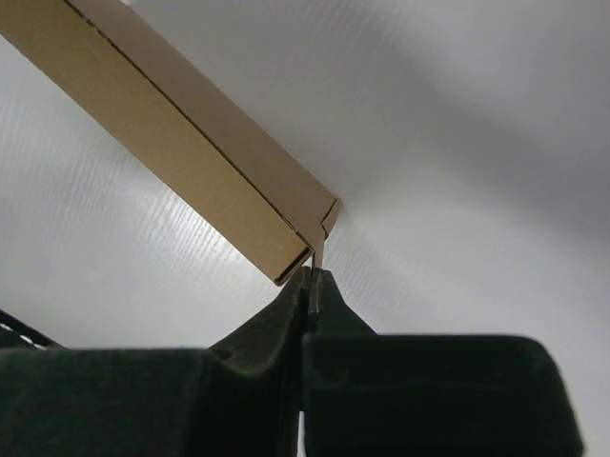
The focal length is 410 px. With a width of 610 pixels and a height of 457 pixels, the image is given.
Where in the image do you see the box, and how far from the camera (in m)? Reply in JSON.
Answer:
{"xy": [186, 152], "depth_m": 0.163}

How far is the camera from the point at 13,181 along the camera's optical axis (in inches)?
13.21

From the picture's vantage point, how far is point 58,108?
1.030 feet

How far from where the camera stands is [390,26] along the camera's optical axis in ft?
0.849

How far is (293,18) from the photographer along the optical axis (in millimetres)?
269

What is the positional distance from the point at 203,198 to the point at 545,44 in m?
0.228

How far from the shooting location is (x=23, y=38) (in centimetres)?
16.2

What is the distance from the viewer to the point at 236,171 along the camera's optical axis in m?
0.161

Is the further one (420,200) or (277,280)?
(420,200)

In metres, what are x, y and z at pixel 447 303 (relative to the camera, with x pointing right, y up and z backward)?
(0.104, -0.054, -0.294)

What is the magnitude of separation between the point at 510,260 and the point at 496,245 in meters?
0.015

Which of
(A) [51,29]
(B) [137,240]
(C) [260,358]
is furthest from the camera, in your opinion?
(B) [137,240]

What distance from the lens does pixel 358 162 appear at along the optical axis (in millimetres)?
282

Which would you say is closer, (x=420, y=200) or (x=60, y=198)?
(x=420, y=200)

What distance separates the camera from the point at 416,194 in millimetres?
280

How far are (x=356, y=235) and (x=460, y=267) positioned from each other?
0.077 m

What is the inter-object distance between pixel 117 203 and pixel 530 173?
0.298 meters

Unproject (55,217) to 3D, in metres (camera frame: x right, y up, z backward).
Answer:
(-0.196, 0.009, -0.336)
